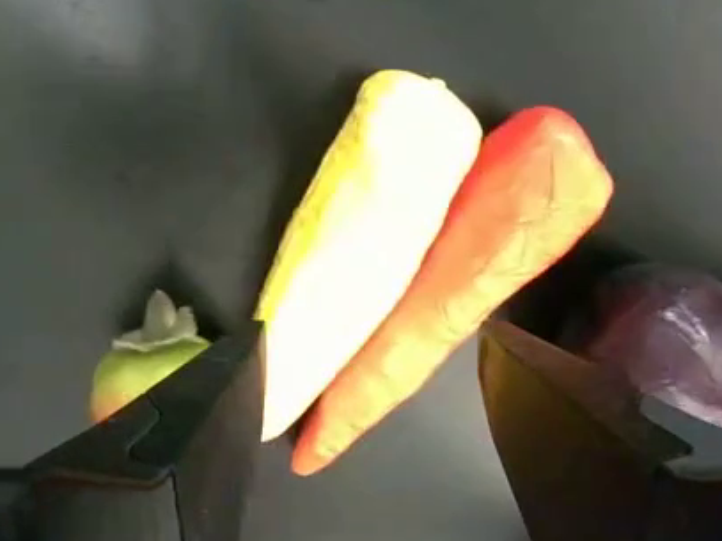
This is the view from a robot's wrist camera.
How far into the scene is the corn cob located at (362, 229), counting from the camera in cm?
around 15.7 cm
I'm trying to tell which is farther from the camera, the purple onion located at (673, 343) or pixel (233, 341).
the purple onion located at (673, 343)
What's the range from the camera to pixel (123, 259) in cm?
around 17.8 cm
Pixel (580, 275) vs pixel (279, 369): is the first one nearer the camera?
nope
I'd like to know which is nearer the camera: pixel (478, 446) or the carrot located at (469, 266).
the carrot located at (469, 266)
What distance separates pixel (682, 307) from the camera in cm?
around 18.1 cm
Would pixel (650, 9) be more than 10 cm from the camera in this shot?
yep
